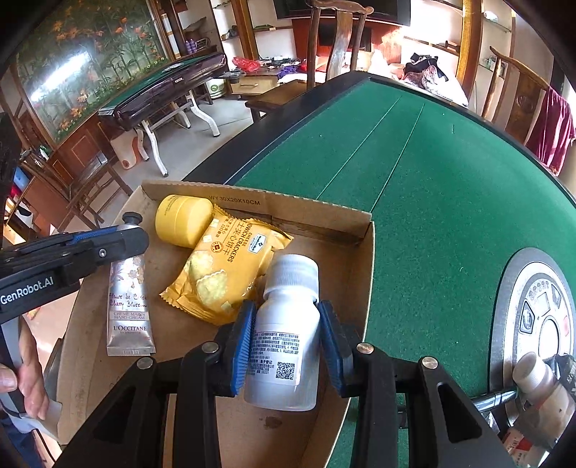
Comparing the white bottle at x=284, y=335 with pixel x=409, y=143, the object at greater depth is pixel x=409, y=143.
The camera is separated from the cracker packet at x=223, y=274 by one hundred thirty-two millimetres.
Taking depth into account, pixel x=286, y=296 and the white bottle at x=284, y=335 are twenty millimetres apart.
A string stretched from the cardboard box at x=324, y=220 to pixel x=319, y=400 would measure one hundred seventeen millimetres.
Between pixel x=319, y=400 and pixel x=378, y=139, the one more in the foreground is pixel x=319, y=400.
